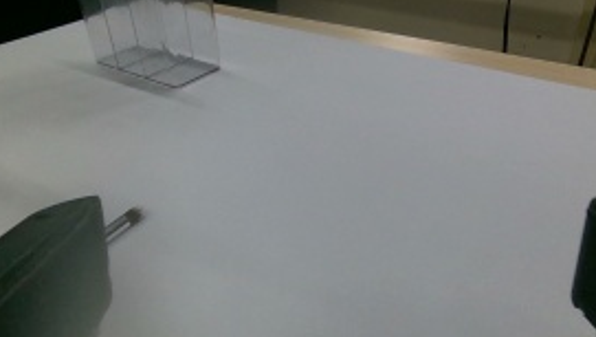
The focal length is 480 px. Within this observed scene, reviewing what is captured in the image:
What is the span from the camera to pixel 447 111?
0.363 m

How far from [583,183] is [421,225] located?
0.107m

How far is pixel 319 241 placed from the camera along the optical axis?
250mm

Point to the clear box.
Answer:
(148, 16)

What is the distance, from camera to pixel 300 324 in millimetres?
205

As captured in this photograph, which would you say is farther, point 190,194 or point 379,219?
point 190,194

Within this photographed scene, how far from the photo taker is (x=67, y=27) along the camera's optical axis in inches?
23.62

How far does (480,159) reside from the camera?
12.03 inches

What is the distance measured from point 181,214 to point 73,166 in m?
0.103

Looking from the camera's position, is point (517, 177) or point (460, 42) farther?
point (460, 42)

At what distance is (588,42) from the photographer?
134.4cm

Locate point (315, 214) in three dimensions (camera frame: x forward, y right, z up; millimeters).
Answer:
(268, 10, -26)

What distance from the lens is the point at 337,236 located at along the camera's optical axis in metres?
0.251

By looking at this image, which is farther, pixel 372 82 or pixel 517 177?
pixel 372 82

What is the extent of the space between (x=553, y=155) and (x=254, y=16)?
0.476m

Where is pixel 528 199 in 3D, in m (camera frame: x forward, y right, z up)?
(0.270, 0.131, -0.018)

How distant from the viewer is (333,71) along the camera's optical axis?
43.8 centimetres

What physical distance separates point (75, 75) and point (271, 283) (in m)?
0.341
